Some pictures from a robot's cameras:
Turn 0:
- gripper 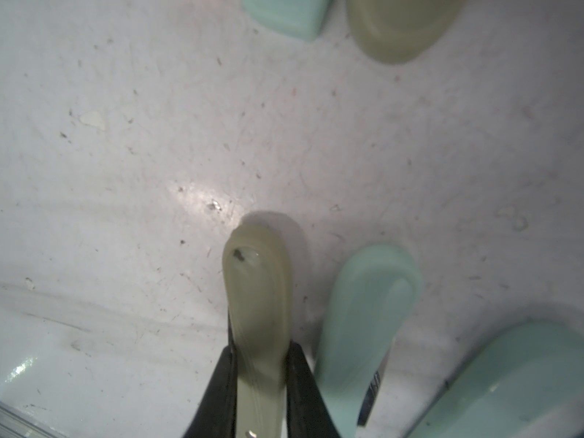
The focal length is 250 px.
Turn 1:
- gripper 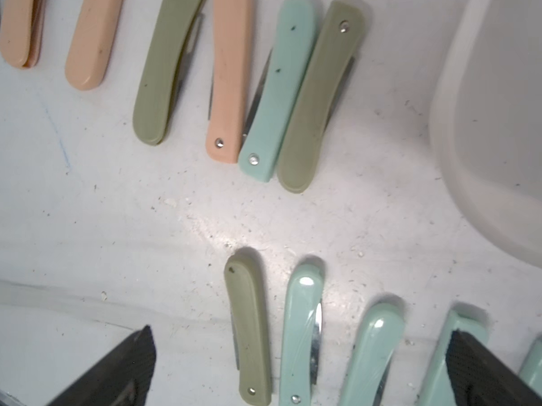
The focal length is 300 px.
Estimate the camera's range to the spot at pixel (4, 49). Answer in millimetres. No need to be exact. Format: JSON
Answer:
{"result_mm": 210}
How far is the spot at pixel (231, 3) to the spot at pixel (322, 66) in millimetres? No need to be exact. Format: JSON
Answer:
{"result_mm": 61}
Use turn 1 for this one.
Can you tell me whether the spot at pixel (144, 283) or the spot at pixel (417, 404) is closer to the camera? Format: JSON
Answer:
{"result": "spot at pixel (417, 404)"}
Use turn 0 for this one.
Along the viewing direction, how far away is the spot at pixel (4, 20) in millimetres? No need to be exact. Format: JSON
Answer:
{"result_mm": 64}
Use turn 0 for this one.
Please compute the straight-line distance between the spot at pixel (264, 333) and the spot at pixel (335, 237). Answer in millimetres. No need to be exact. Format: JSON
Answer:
{"result_mm": 41}
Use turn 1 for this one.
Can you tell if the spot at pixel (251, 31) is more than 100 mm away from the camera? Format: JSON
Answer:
{"result": true}
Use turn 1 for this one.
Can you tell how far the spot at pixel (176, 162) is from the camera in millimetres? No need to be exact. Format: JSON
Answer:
{"result_mm": 204}
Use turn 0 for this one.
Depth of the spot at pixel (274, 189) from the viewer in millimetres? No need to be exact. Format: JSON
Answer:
{"result_mm": 75}
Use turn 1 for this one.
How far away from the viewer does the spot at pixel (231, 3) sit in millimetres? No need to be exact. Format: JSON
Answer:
{"result_mm": 164}
